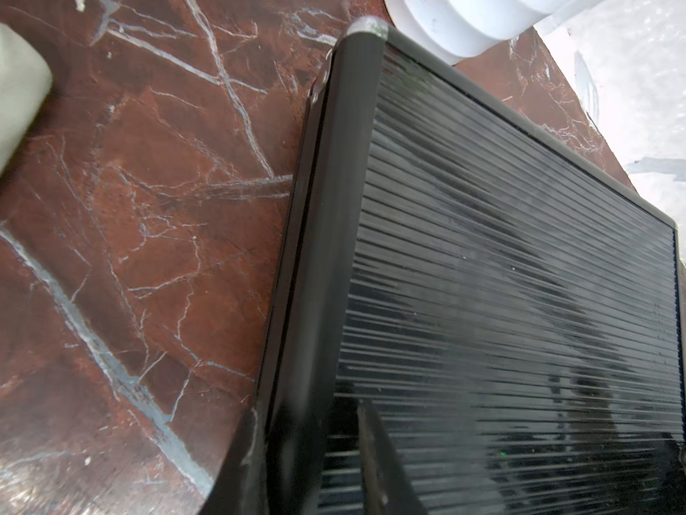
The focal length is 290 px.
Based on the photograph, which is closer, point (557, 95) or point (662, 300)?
point (662, 300)

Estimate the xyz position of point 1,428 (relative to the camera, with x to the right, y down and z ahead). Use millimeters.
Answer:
(-125, 59, 100)

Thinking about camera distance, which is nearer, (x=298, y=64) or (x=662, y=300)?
(x=298, y=64)

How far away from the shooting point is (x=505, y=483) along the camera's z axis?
12.8cm

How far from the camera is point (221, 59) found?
0.482 feet

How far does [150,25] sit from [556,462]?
0.911ft

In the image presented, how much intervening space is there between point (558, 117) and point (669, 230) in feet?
0.434

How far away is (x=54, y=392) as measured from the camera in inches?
4.23

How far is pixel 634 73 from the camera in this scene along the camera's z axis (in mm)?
310

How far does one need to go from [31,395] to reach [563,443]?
23.6cm

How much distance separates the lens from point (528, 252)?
0.150m

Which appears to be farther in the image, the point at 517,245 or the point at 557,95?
the point at 557,95

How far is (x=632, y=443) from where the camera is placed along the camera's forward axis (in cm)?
17.8

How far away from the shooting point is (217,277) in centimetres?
13.8

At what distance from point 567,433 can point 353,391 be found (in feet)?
0.422

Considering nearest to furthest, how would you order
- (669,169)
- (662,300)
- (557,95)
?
(662,300)
(557,95)
(669,169)

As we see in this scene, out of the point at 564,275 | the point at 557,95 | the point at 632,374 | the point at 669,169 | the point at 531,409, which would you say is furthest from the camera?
the point at 669,169

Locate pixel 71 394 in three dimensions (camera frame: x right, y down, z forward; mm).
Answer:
(-108, 51, 110)

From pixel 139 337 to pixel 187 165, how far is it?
77mm

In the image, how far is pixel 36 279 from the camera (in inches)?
4.23

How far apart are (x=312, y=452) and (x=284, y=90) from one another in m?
0.163

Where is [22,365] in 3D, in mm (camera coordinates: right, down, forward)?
(-122, 38, 104)

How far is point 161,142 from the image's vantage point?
0.131 metres
